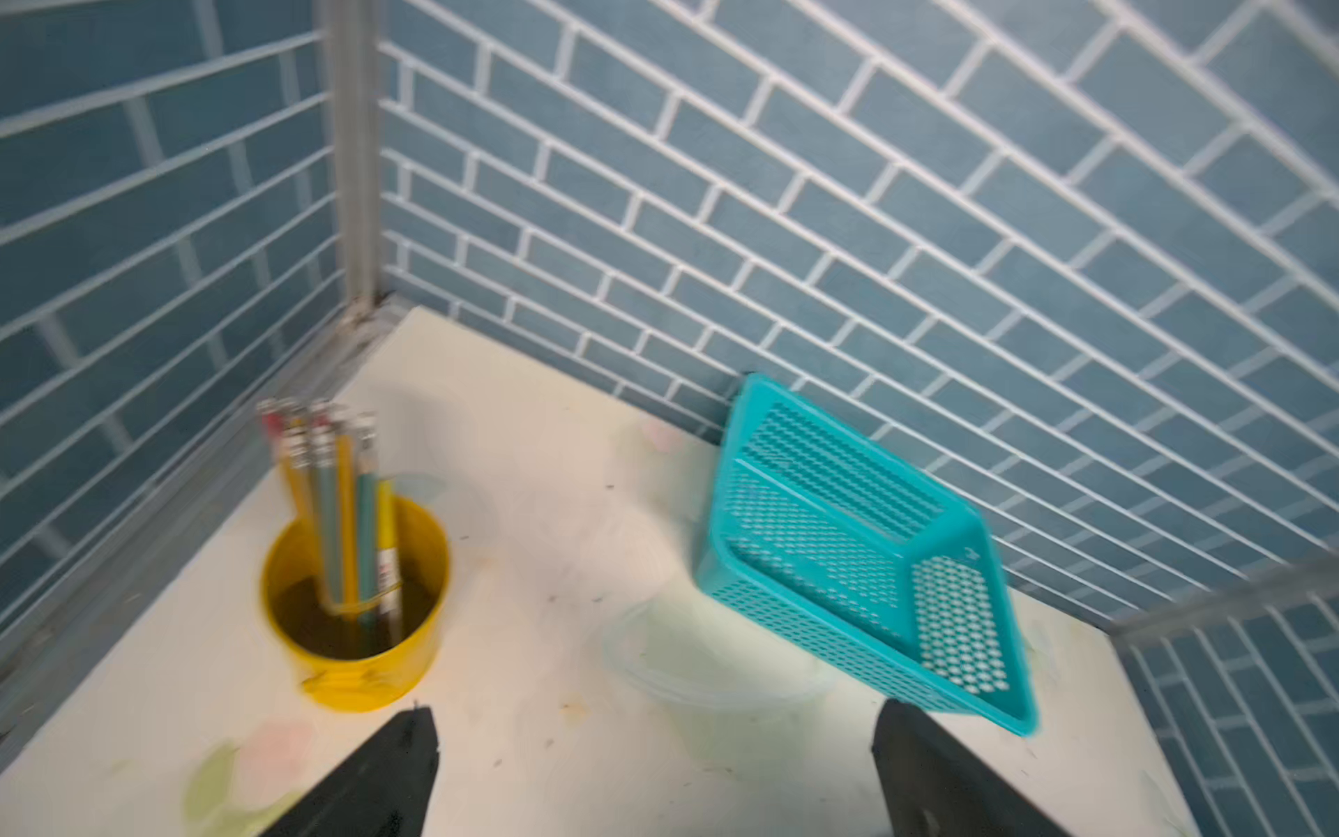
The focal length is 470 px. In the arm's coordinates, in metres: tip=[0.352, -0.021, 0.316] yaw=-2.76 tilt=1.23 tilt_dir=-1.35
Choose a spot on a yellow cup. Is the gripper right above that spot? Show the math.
Yellow cup: pixel (365, 684)
Where the gripper would land: (452, 836)
Gap right in the image ≈ -0.076 m
Gap up in the image ≈ 0.062 m
Image right, in the arm's axes = (cos(yaw), sin(yaw)) = (cos(-2.76), sin(-2.76)) = (-0.928, -0.372)
Image up, in the arm's axes = (-sin(yaw), cos(yaw)) = (0.372, -0.928)
Move = gap right × image right + gap up × image up = -0.076 × (-0.928, -0.372) + 0.062 × (0.372, -0.928) = (0.094, -0.029) m
Goal = tip + move = (0.352, -0.021) + (0.094, -0.029) = (0.446, -0.050) m
Length of the move = √(0.094² + (-0.029)²) = 0.098 m
Lined up (within 0.02 m)? 0.098 ≥ 0.02, so no
